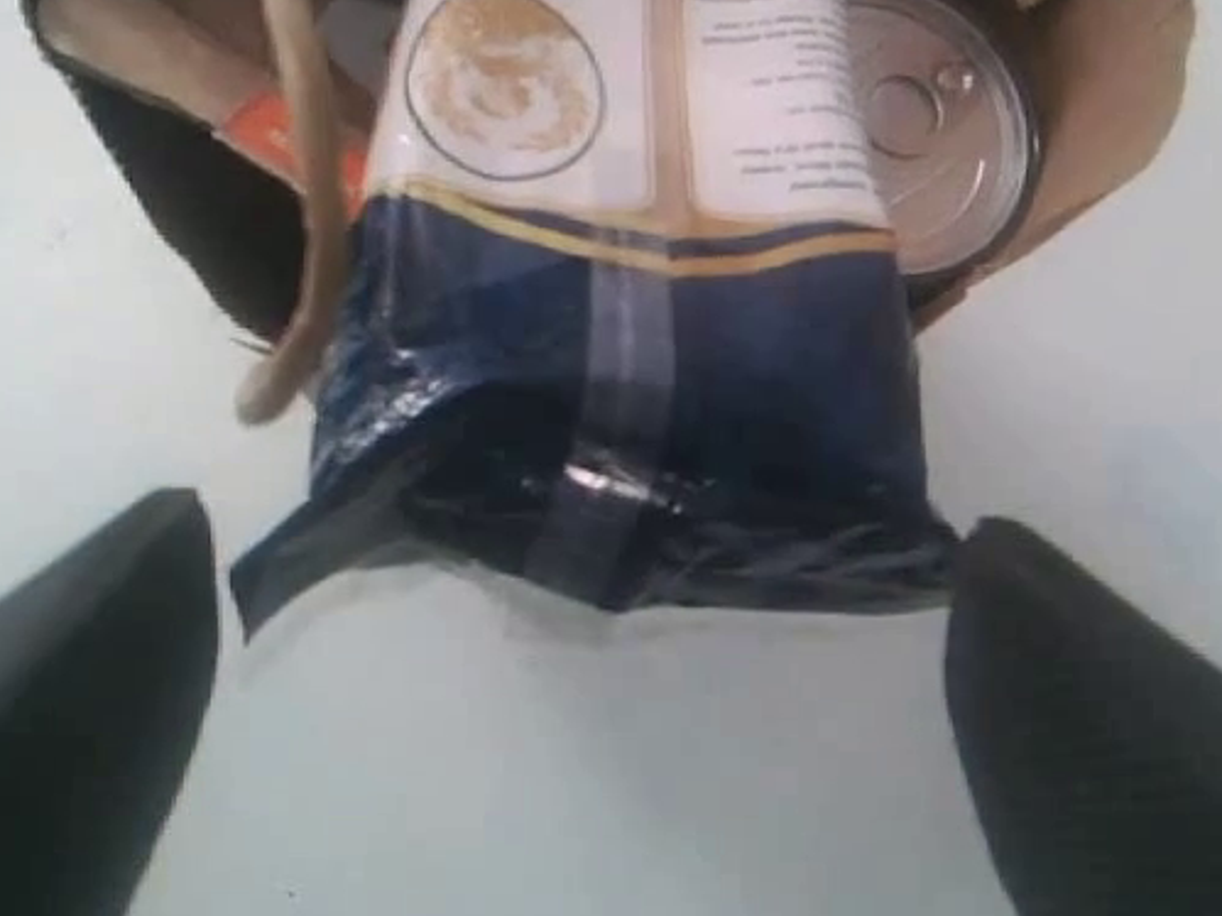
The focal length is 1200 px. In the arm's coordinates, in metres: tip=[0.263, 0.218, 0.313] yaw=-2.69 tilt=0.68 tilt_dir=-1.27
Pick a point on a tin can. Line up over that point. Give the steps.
Tin can: pixel (934, 126)
Spot straight below the gripper: (468, 661)
Error right in the picture ≈ 0.064 m
Error up in the picture ≈ 0.084 m
Picture right, in the arm's axes = (cos(yaw), sin(yaw)) = (cos(-2.69), sin(-2.69)) = (-0.900, -0.436)
Picture up, in the arm's axes = (-sin(yaw), cos(yaw)) = (0.436, -0.900)
Move = error right × picture right + error up × picture up = 0.064 × (-0.900, -0.436) + 0.084 × (0.436, -0.900) = (-0.021, -0.104) m
Goal = tip + move = (0.263, 0.218) + (-0.021, -0.104) = (0.242, 0.114) m
Length of the move = √((-0.021)² + (-0.104)²) = 0.106 m
Already lined up (within 0.02 m)? 0.106 ≥ 0.02, so no
